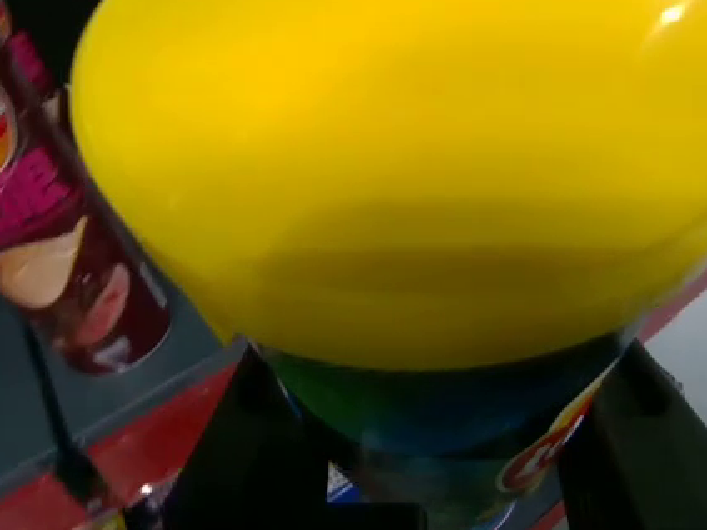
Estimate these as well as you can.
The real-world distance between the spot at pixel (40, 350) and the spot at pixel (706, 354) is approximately 54 in.
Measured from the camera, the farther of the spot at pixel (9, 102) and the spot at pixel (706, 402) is the spot at pixel (706, 402).
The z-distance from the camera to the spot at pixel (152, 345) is 12 in.
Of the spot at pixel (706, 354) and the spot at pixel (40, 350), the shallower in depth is the spot at pixel (40, 350).
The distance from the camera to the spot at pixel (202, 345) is 12 in.
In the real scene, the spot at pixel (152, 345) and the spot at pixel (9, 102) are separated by 6 in, point to point.
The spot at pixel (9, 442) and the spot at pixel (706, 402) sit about 51 in from each other.
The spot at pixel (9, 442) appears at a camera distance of 12 in.
